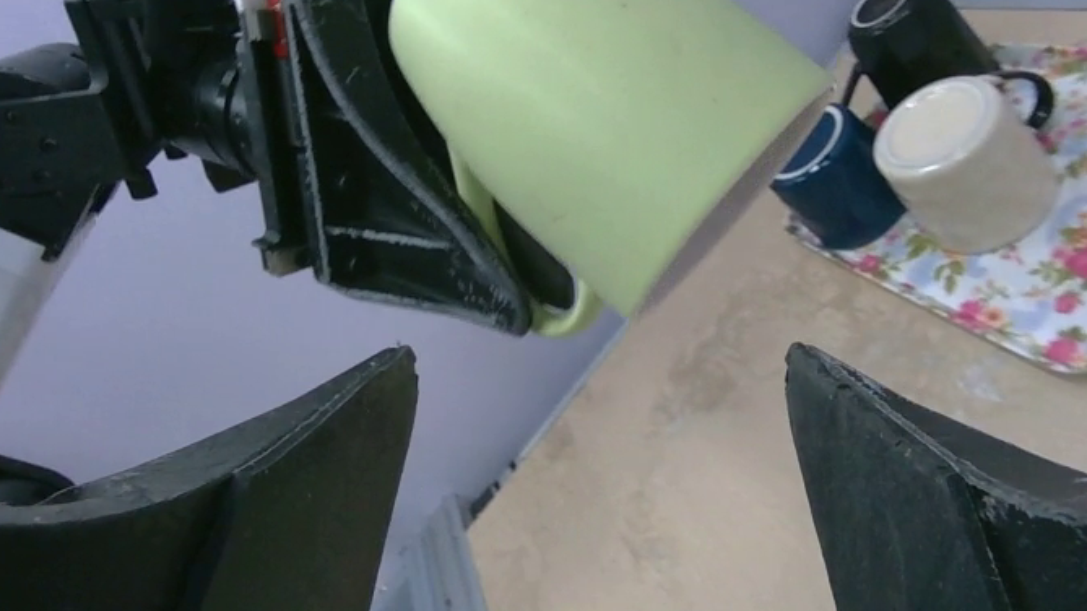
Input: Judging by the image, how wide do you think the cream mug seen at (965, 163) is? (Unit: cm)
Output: 10.6
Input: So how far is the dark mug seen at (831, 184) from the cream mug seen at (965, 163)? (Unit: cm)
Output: 11.0
